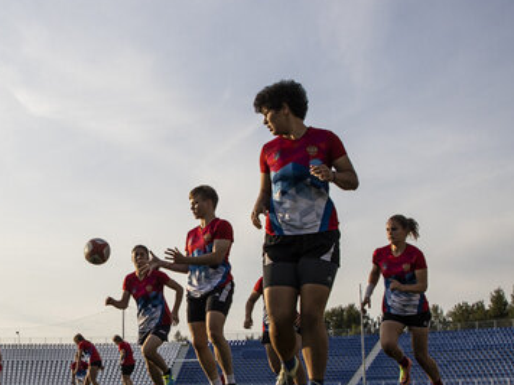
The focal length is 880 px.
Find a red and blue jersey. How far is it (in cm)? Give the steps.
Location: (299, 182)
Endpoints: (295, 234), (309, 127)
Size in the image = sqrt((309 - 295)**2 + (234 - 127)**2) = 108 px
Real size ~ 60.9 cm
Distance from the camera = focal length * real size / size in the image = 880 * 60.9 / 108 = 496.2 cm
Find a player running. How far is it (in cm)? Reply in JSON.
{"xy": [298, 228], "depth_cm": 491.8}
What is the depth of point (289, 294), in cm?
489.4
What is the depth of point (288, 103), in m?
5.00
